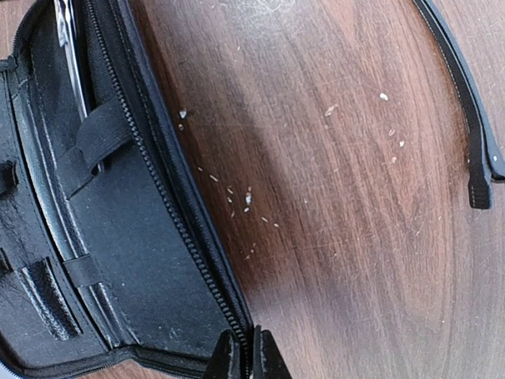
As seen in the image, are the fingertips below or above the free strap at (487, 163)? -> below
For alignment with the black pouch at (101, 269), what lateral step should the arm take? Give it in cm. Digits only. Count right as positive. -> -8.4
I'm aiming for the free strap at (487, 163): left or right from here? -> right
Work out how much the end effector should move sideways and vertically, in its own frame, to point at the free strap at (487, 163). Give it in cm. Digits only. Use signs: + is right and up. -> (10.2, 6.2)
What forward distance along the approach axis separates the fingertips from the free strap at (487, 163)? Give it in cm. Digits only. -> 2.3
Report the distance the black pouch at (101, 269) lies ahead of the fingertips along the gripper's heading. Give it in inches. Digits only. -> 2.1
